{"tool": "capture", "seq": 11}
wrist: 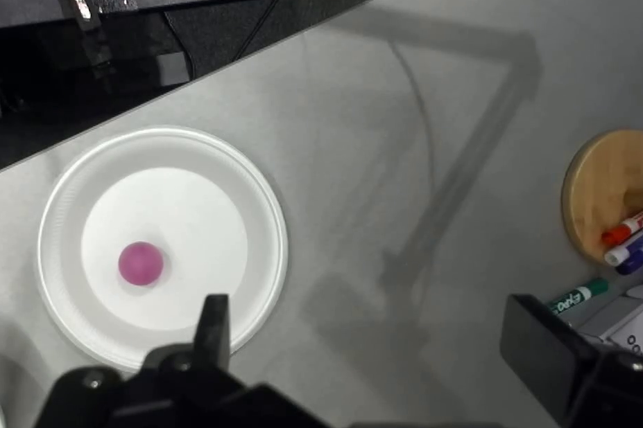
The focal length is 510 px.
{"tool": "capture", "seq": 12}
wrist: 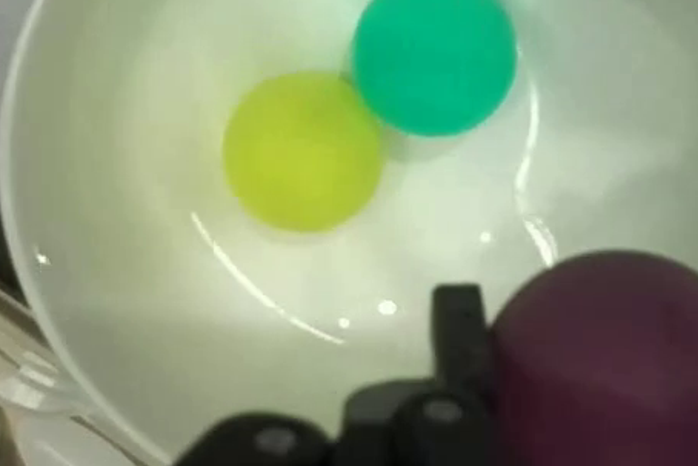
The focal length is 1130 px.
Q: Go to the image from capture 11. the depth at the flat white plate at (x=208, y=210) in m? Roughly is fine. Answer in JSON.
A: {"value_m": 0.48}
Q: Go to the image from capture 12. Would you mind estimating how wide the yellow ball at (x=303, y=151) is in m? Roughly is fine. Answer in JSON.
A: {"value_m": 0.04}
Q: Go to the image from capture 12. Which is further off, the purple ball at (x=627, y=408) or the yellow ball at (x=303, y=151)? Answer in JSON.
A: {"value": "yellow ball"}
